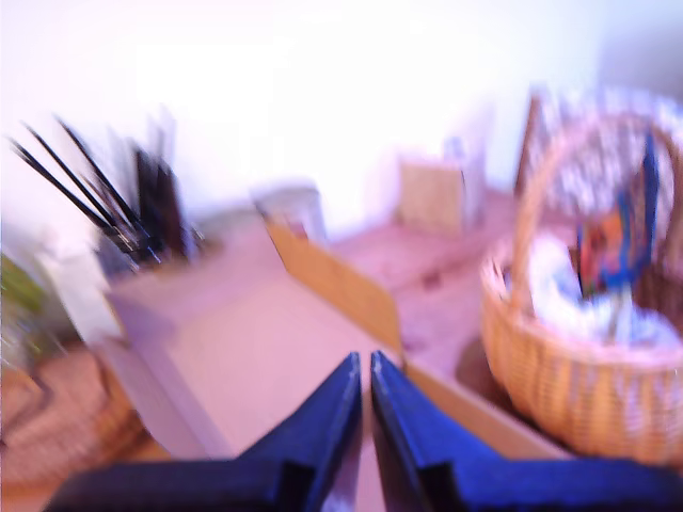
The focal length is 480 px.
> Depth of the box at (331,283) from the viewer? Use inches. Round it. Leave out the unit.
21
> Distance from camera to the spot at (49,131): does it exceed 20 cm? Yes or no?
Yes
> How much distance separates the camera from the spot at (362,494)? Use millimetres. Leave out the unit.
396
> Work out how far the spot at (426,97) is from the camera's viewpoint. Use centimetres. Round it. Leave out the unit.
81
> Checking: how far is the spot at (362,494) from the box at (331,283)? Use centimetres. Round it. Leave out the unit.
22
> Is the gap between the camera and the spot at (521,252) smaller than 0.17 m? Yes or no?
No
